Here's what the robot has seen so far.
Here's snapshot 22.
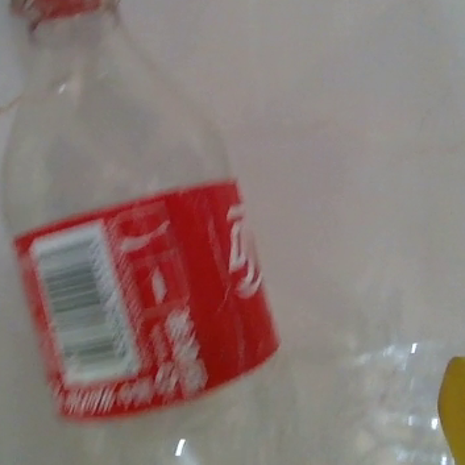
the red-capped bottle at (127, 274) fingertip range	2.9 centimetres
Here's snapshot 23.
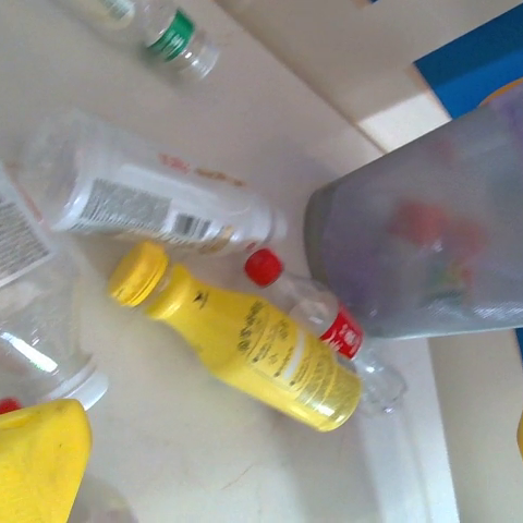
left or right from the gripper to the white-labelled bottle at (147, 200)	left
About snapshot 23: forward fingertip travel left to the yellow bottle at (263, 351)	16.8 centimetres
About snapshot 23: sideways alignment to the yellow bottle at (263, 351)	2.5 centimetres to the left
